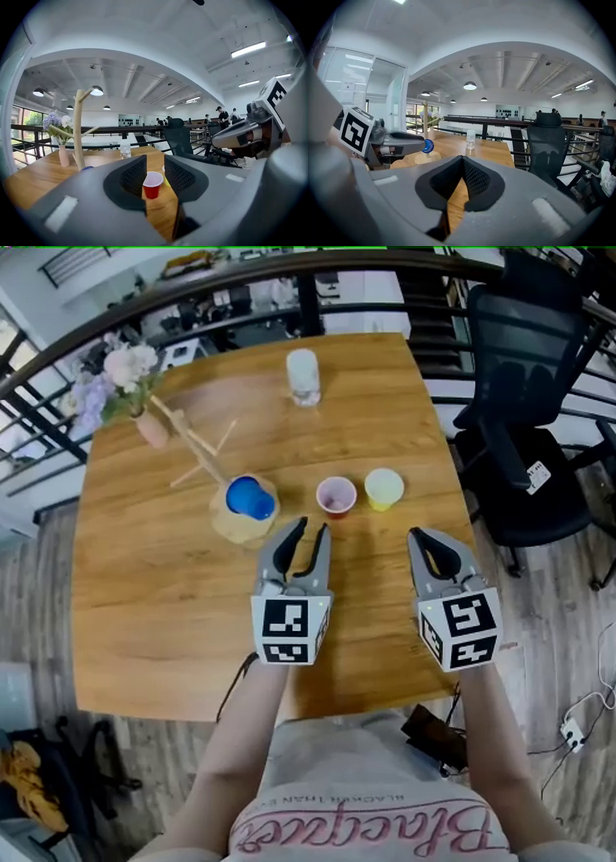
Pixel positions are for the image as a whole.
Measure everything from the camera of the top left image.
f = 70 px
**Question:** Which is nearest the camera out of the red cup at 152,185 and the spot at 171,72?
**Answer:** The red cup at 152,185, I think.

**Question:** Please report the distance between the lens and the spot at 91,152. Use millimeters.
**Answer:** Depth: 482 millimeters.

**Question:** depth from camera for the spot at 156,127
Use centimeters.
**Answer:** Around 106.4 centimeters.

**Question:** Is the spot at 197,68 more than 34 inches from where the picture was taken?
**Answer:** Yep.

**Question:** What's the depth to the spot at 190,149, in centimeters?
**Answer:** About 101.4 centimeters.

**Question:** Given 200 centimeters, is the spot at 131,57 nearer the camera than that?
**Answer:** Yep.

